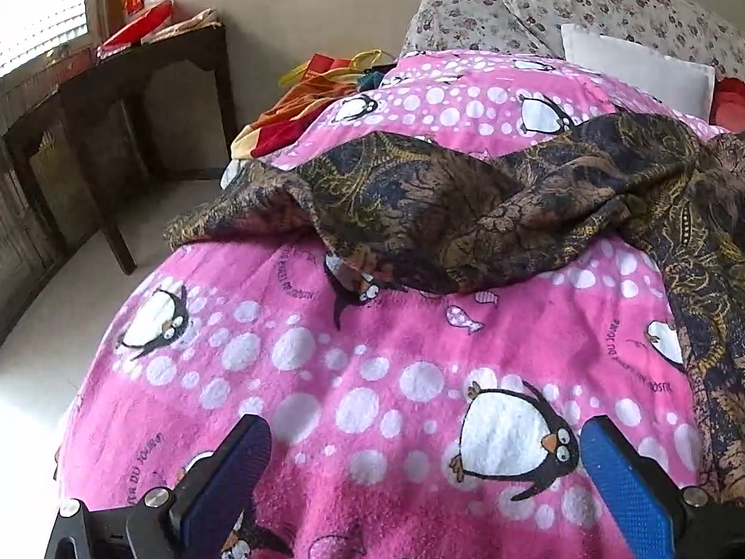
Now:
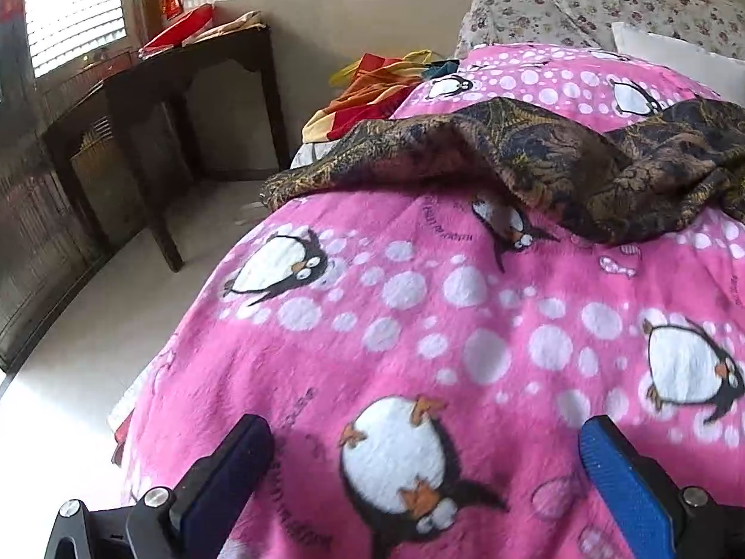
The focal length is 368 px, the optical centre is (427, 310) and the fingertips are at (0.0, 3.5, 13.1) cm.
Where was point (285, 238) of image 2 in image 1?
[164, 294]
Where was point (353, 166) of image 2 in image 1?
[219, 223]
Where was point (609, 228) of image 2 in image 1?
[459, 278]
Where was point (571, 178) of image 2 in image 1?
[410, 231]
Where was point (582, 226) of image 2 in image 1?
[419, 282]
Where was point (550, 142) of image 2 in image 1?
[410, 184]
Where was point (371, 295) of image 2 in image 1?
[214, 356]
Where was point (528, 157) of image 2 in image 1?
[381, 205]
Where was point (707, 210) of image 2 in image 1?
[600, 243]
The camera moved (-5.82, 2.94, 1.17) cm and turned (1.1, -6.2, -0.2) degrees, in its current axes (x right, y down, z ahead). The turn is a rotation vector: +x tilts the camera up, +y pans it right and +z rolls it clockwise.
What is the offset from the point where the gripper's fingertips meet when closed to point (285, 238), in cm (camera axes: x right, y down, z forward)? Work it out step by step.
Match in image 1: (164, 294)
Lens distortion: too large to triangulate
Estimated depth ≈ 17.3 cm
Right of the camera ≈ -7.1 cm
Down from the camera ≈ -3.6 cm
Offset = (right, down, depth) − fingertips = (-7.1, -3.6, 17.3) − (0.0, 3.5, 13.1) = (-7.1, -7.1, 4.2) cm
Between the fingers? no
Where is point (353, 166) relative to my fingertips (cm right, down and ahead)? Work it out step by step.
Match in image 1: (219, 223)
Lens distortion: too large to triangulate
Estimated depth ≈ 18.2 cm
Right of the camera ≈ -3.9 cm
Down from the camera ≈ -7.7 cm
Offset = (right, down, depth) − fingertips = (-3.9, -7.7, 18.2) − (0.0, 3.5, 13.1) = (-3.9, -11.2, 5.1) cm
Between the fingers? no
